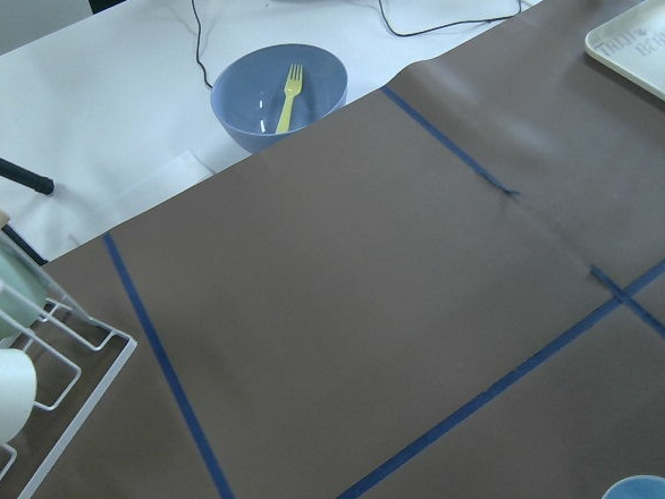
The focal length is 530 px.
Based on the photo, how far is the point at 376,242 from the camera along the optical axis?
0.572 m

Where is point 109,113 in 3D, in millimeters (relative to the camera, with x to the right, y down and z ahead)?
(-381, -232, 905)

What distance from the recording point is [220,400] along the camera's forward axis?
48.9cm

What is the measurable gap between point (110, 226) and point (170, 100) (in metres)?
0.270

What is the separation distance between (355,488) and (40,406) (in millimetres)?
304

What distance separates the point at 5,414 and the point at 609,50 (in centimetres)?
78.9

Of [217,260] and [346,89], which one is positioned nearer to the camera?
[217,260]

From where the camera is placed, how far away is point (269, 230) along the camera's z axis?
595 mm

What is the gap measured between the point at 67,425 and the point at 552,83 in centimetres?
67.7

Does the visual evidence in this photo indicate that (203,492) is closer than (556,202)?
Yes

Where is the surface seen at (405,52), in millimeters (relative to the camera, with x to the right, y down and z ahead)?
(124, -335, 905)

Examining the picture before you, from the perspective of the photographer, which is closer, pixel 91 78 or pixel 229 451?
pixel 229 451

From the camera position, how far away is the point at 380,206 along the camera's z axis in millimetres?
598

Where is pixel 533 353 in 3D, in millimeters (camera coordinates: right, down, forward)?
(185, 95, 482)

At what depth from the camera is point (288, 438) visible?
46.3 cm

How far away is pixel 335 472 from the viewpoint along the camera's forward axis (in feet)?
1.452

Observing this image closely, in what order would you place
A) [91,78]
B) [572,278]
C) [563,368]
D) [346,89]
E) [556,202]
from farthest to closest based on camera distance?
1. [91,78]
2. [346,89]
3. [556,202]
4. [572,278]
5. [563,368]

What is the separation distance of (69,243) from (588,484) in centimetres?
69.7

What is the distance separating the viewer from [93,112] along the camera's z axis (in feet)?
2.991

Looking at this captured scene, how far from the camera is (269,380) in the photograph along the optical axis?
1.623ft

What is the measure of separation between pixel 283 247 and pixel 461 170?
0.226m

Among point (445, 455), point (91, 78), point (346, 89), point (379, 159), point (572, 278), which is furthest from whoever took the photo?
point (91, 78)

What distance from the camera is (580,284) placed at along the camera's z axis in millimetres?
517
